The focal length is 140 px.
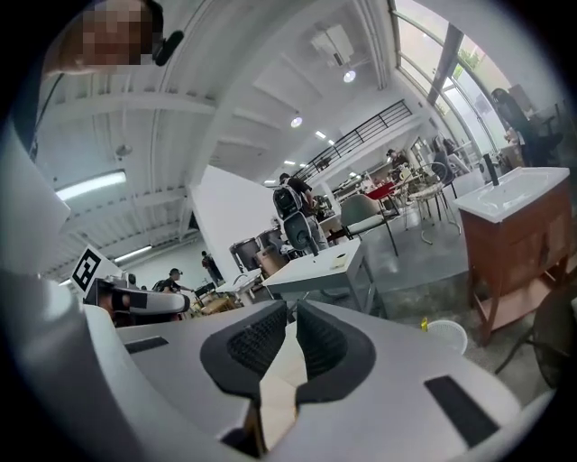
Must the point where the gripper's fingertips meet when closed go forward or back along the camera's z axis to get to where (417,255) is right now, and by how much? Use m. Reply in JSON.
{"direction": "forward", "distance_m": 0.940}

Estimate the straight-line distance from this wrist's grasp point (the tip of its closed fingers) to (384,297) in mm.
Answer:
1184

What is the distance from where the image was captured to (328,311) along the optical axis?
0.255 ft

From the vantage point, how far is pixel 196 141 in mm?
1661

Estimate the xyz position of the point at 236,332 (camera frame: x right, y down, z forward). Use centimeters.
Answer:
(-3.0, 5.6, 6.1)

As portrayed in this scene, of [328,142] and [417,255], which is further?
[328,142]

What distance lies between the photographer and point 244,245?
8.835 feet

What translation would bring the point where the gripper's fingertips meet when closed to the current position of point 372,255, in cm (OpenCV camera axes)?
(108.3, 28.9, 154.1)

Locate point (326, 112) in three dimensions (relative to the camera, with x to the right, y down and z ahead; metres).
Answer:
(1.355, -4.639, 4.265)

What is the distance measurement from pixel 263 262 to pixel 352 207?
6.597ft

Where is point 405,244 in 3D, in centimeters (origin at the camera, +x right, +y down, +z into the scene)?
(139.2, 18.2, 138.8)

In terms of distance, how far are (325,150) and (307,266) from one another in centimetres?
607.1

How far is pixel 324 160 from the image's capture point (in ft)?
18.744

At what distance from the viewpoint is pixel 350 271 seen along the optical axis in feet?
2.125

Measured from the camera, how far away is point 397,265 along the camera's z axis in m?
1.128

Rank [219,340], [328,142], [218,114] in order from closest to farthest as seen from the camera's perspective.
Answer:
[219,340], [218,114], [328,142]

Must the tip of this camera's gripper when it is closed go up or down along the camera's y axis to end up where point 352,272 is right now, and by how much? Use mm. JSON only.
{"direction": "down", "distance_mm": 166}

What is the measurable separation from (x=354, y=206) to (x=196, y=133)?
2.476 m

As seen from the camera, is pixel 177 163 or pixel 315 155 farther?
pixel 315 155

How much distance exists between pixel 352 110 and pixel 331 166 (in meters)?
2.537

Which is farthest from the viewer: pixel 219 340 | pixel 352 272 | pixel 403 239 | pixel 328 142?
pixel 328 142

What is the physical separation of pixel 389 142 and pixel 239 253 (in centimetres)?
626.9

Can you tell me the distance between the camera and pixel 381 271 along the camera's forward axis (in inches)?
47.43

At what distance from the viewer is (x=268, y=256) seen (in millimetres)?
2765

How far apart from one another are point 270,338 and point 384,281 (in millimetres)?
1331

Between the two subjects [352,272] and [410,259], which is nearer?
[352,272]

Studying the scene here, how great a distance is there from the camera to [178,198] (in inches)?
91.70
